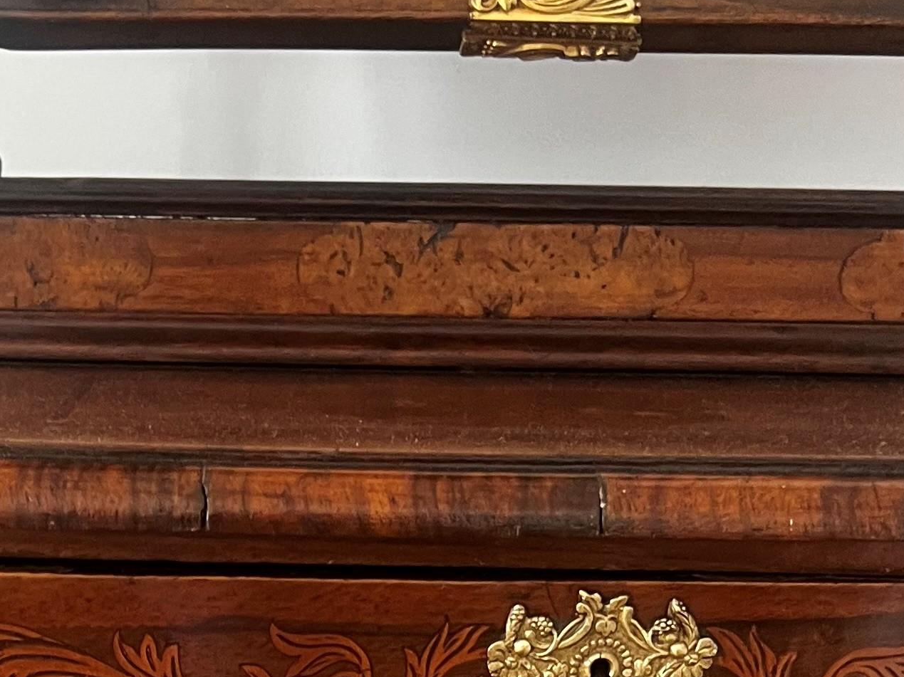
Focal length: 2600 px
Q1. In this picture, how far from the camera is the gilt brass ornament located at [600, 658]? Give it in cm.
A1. About 81.4 cm from the camera.

